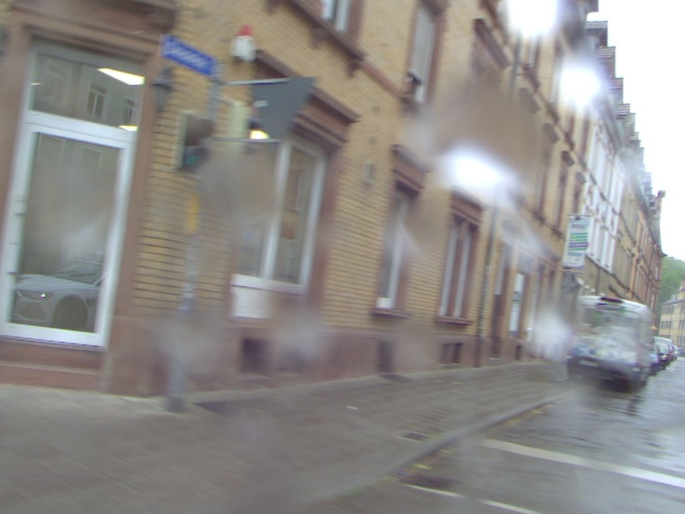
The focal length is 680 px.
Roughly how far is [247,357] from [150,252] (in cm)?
221

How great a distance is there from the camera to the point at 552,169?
23.6 m

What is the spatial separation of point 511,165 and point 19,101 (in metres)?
14.4

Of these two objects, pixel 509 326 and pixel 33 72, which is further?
pixel 509 326

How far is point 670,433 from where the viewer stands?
11299mm

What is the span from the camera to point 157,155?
288 inches

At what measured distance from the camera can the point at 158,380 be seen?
721 cm

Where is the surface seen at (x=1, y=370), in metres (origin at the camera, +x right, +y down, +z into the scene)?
(-3.38, 1.09, 6.84)

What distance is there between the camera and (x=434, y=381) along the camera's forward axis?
42.8 ft

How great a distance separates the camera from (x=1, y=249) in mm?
7025

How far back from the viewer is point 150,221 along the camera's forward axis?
23.9ft

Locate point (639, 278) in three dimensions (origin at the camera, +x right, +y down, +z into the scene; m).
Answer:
(26.80, 1.93, 60.98)

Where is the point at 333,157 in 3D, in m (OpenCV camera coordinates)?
(-0.13, -1.42, 10.34)

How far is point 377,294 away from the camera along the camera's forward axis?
1198 centimetres

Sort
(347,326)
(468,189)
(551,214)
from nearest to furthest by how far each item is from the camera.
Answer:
(347,326) → (468,189) → (551,214)

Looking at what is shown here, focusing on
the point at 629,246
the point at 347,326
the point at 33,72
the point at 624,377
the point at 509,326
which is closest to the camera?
the point at 33,72

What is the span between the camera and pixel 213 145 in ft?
23.3

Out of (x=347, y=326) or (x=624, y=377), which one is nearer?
(x=347, y=326)

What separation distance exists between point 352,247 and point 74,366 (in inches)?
198

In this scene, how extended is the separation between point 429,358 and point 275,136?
881 cm

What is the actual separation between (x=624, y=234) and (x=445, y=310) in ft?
113

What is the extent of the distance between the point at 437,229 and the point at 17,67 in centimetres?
912

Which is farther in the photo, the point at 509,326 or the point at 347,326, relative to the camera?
the point at 509,326
